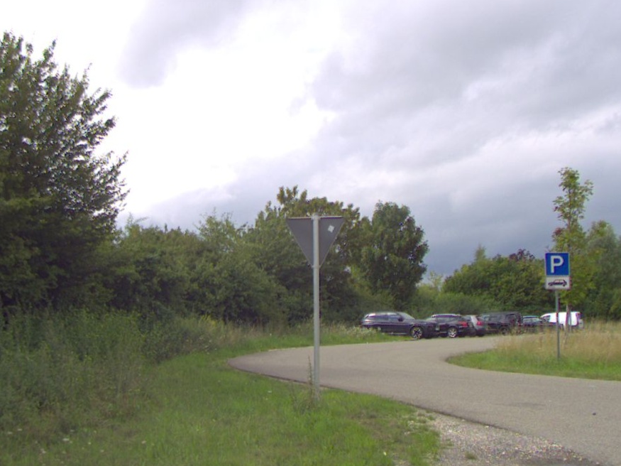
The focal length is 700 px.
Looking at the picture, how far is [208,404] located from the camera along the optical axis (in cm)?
1040

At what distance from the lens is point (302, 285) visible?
45.6 m

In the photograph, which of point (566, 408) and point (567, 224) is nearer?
point (566, 408)

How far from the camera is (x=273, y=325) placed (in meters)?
31.3

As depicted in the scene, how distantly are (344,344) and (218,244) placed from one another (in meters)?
8.46

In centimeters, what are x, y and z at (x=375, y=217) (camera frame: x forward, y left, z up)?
(6426, -545, 127)

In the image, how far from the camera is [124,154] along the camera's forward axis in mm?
17057

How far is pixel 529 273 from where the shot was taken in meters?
76.1

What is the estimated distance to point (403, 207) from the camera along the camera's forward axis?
6269 centimetres

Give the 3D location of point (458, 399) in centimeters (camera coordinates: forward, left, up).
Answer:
(1109, -220, -244)

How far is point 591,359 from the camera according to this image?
18.9 meters

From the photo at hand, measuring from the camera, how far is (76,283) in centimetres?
1826

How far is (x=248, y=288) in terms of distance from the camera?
32.2 m

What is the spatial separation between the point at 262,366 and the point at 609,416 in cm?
978

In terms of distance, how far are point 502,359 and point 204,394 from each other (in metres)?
11.4

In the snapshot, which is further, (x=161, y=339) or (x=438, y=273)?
(x=438, y=273)

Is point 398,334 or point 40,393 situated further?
point 398,334

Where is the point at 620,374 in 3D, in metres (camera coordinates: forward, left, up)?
(16.71, -6.67, -3.03)

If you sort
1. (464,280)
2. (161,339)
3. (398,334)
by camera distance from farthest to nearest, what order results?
1. (464,280)
2. (398,334)
3. (161,339)

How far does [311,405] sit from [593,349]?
12738 mm

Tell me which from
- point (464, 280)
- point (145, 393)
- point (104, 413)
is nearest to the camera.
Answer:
point (104, 413)

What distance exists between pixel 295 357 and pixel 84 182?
8.56 metres

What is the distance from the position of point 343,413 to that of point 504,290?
69056mm
